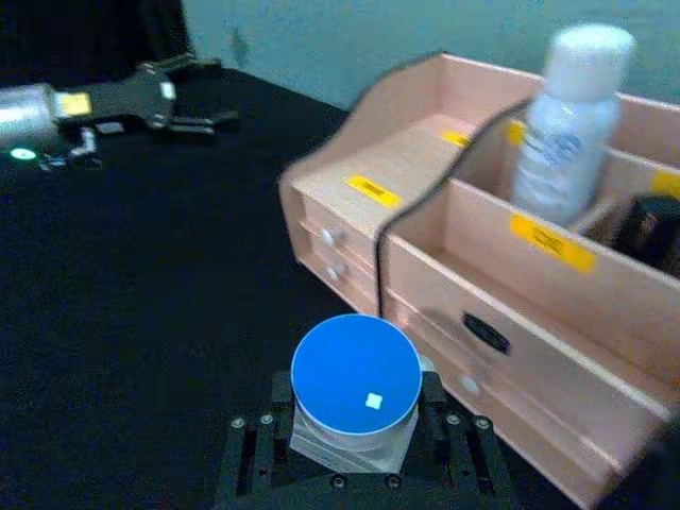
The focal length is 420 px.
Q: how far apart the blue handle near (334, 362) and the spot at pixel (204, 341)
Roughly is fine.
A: No blue handle in view, so I can't say.
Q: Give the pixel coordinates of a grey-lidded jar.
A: This image doesn't seem to have a grey-lidded jar in it.
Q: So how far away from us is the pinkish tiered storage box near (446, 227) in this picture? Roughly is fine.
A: The depth is 12 inches.
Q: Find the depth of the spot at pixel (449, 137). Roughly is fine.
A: Maybe 14 inches.
